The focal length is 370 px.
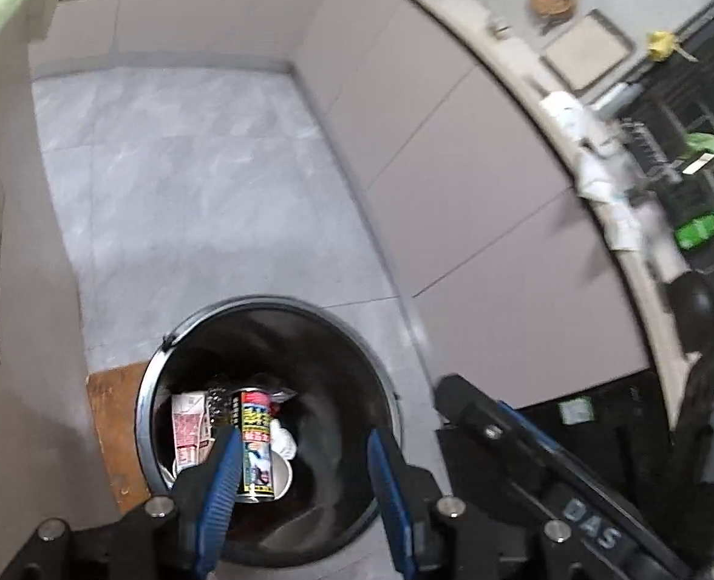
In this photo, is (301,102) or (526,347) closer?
(526,347)

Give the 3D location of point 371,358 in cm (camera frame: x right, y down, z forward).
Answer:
(1.6, 7.3, 39.3)

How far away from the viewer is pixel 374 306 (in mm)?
1319

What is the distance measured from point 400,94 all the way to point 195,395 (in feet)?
3.867

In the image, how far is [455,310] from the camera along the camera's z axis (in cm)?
115.4

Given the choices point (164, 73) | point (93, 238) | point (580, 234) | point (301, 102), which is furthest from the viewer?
point (301, 102)

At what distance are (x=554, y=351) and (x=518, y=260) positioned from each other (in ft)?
0.836

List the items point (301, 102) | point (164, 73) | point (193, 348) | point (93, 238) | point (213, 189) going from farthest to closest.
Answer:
1. point (301, 102)
2. point (164, 73)
3. point (213, 189)
4. point (93, 238)
5. point (193, 348)

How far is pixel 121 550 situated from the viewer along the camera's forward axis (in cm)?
4.8

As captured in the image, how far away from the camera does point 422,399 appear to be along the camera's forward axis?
125.6cm

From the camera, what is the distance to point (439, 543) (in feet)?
0.219

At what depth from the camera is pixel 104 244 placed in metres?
0.927

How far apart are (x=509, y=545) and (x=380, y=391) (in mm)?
323

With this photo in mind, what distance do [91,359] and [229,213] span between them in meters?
0.653

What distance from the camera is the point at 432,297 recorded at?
1.233m

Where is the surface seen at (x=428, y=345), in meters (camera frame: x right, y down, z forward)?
(0.254, 0.188, 1.276)

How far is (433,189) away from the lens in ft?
3.759

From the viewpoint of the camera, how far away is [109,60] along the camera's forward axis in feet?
3.846

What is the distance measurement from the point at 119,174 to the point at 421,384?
51.07 inches

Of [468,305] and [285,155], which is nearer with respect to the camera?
[468,305]

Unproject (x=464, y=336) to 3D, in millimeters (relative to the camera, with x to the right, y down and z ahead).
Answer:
(342, 138, 1139)

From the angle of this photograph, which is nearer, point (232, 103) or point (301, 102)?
point (232, 103)

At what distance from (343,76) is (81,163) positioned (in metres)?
1.081
